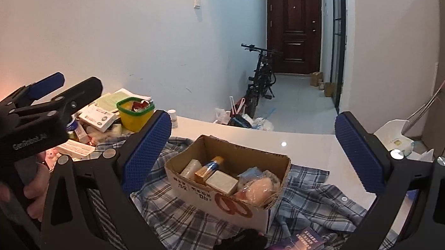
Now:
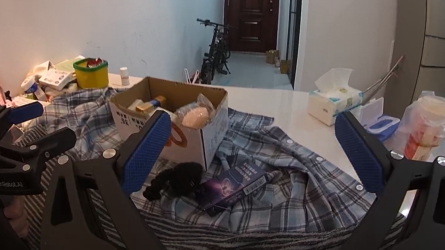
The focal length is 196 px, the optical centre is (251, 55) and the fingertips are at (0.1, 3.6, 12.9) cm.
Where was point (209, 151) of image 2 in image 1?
[271, 219]
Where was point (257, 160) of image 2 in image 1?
[315, 223]
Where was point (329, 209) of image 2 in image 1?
out of view
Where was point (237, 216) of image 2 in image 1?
out of view
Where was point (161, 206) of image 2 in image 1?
out of view
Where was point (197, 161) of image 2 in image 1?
[259, 229]
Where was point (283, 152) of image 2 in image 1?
[339, 214]
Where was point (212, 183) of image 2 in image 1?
out of view
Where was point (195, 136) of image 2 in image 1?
[262, 213]
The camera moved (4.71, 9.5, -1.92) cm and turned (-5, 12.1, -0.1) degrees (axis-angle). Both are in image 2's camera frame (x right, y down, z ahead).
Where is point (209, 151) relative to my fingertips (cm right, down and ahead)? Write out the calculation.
Same point in image 1: (271, 219)
Lens distortion: too large to triangulate
Estimated depth ≈ 27.7 cm
Right of the camera ≈ -6.7 cm
Down from the camera ≈ 15.2 cm
From the fingertips = (right, down, depth) − fingertips = (-6.7, 15.2, 27.7) − (0.1, 3.6, 12.9) = (-6.8, 11.6, 14.8) cm
Is that point where the fingertips would close? no
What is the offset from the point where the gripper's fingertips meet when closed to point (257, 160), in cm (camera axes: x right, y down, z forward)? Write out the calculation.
Same point in image 1: (315, 223)
Lens distortion: too large to triangulate
Estimated depth ≈ 29.1 cm
Right of the camera ≈ 1.1 cm
Down from the camera ≈ 17.4 cm
From the fingertips = (right, down, depth) − fingertips = (1.1, 17.4, 29.1) − (0.1, 3.6, 12.9) = (1.0, 13.8, 16.2) cm
Is that point where the fingertips would close? no
